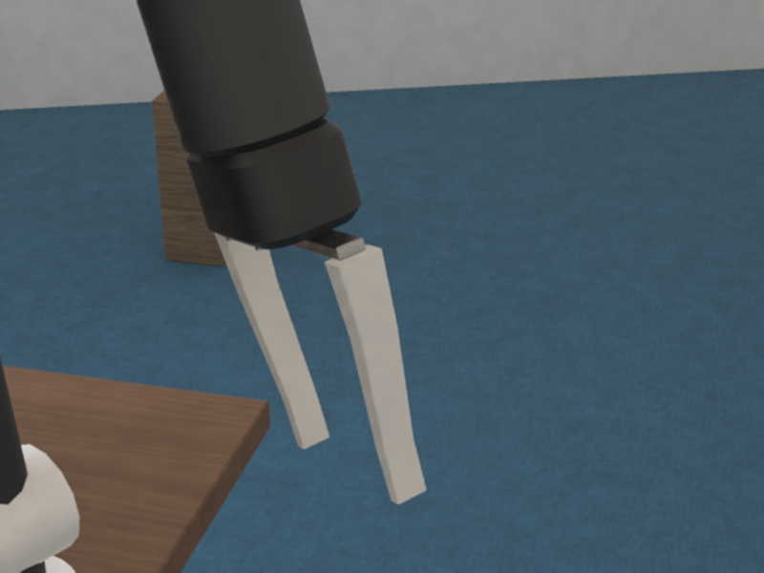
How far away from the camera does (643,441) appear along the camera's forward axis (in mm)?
2551

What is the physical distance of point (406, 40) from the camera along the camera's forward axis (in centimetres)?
407.2

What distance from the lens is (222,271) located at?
3142mm

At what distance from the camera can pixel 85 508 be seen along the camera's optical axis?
1.20 meters

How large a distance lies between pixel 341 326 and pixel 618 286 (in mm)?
582

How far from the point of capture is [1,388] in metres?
0.98

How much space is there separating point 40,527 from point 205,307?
2.01 meters

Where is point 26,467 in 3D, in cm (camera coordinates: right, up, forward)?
(-23.9, -12.1, 100.9)

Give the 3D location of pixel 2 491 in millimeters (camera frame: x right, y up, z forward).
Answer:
(-249, -134, 987)

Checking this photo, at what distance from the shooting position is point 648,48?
164.28 inches

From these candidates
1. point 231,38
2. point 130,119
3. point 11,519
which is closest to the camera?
point 231,38

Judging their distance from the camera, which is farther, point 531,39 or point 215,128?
point 531,39

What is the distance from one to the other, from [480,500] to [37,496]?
1465 millimetres

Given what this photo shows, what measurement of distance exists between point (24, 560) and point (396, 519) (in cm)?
139.5

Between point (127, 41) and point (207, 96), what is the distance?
343.7cm

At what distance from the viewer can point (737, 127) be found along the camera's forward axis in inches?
151.24

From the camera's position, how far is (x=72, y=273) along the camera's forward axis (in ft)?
10.31

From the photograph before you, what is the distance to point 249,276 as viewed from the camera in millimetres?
747

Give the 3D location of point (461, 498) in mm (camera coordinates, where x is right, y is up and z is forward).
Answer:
(128, -340, 2409)

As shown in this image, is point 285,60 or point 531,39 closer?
point 285,60

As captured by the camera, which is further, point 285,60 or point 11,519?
point 11,519

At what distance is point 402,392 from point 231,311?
2344 millimetres

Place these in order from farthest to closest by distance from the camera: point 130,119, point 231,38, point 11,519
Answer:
1. point 130,119
2. point 11,519
3. point 231,38
